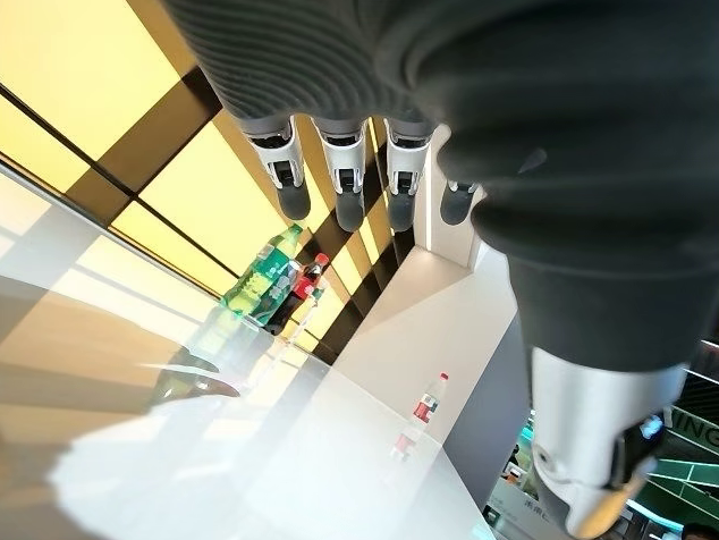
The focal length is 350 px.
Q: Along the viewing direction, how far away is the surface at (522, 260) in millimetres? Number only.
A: 66
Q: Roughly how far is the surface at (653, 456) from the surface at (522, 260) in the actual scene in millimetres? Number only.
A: 64
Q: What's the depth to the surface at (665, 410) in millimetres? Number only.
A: 73
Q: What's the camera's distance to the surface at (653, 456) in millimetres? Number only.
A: 81
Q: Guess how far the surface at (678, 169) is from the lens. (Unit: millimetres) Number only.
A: 49
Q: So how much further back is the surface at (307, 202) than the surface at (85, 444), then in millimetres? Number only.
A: 62
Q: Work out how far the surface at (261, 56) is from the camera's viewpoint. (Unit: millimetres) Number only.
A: 73
